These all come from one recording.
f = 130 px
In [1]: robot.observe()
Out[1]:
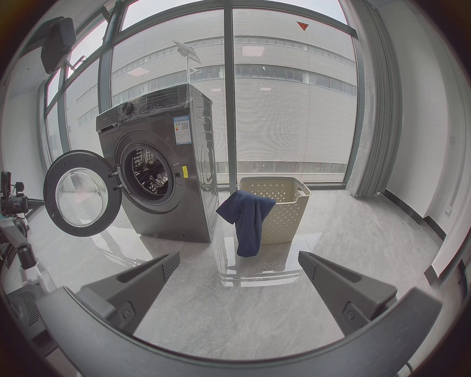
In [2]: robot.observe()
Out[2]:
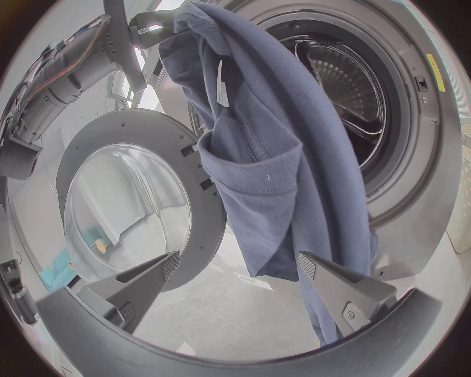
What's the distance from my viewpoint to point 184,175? Around 236 millimetres.
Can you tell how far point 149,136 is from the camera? 205 millimetres, roughly.
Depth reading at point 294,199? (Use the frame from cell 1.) Close to 777 millimetres.
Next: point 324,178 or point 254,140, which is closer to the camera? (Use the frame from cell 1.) Pretty sure it's point 254,140.
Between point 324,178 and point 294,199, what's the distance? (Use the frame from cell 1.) approx 943 millimetres
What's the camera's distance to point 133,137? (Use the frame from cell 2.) 194 millimetres, roughly.
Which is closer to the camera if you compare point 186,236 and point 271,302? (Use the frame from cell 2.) That would be point 186,236.
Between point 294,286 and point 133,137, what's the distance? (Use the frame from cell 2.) Roughly 597 millimetres in a straight line.
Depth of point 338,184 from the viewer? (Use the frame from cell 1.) It's roughly 1346 millimetres from the lens.
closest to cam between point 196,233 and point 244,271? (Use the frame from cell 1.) Point 244,271, I think.
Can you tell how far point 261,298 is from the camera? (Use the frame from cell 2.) It's roughly 348 millimetres from the lens.
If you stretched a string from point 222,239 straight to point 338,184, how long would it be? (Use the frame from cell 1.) Just about 1533 millimetres.
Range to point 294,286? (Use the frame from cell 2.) Looks like 335 millimetres.
